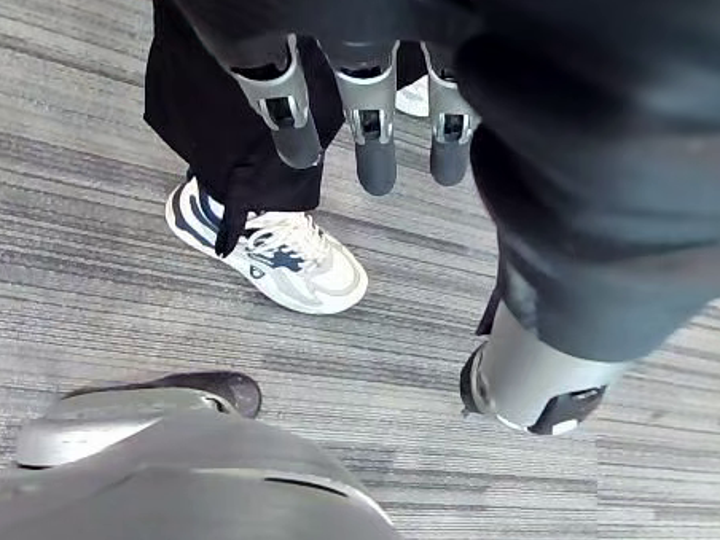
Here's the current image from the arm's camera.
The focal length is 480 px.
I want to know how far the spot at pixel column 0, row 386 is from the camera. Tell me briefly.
It's roughly 54.7 cm from the lens.
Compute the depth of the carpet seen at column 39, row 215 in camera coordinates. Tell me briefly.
57.4 cm, roughly.
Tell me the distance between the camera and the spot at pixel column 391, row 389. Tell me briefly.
About 64.3 cm from the camera.
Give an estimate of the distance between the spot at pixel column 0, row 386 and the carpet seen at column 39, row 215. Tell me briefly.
That's roughly 17.8 cm.
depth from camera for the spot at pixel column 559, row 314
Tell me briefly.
Close to 7.4 cm.
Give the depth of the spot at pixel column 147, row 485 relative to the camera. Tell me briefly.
Maybe 16.0 cm.
